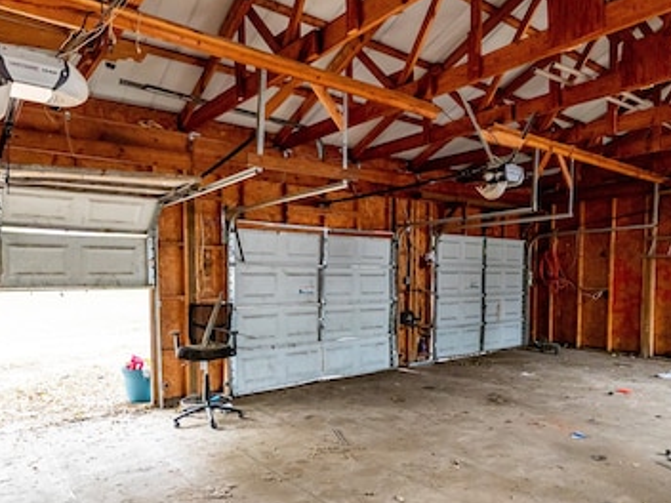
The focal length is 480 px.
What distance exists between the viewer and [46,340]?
1067cm

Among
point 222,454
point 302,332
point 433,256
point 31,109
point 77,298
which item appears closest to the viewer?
point 222,454

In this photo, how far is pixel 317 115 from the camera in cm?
616

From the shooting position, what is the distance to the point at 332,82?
361cm

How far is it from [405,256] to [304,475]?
196 inches

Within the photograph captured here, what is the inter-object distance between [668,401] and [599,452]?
7.29 ft

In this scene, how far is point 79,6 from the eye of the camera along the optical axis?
9.16ft

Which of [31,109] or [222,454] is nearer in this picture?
[222,454]

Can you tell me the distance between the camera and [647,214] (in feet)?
26.8

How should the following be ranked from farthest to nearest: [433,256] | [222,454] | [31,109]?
1. [433,256]
2. [31,109]
3. [222,454]

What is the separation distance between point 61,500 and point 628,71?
532 cm

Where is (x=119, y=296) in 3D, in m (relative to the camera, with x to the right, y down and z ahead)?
(-7.75, 1.74, 18.25)

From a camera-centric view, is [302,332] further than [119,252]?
Yes

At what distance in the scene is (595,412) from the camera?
15.9ft

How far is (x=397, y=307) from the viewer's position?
7.81 meters

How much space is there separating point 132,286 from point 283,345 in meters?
2.08

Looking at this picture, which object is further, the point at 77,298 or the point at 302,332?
the point at 77,298

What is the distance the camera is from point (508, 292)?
30.8 feet

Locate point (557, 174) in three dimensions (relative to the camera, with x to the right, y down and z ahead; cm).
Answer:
(430, -145, 916)

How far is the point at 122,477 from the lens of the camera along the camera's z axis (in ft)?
11.9

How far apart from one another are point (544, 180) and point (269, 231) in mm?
5963

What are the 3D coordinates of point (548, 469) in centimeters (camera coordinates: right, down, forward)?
(163, 167, 342)

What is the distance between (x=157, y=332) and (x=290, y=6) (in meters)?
3.64
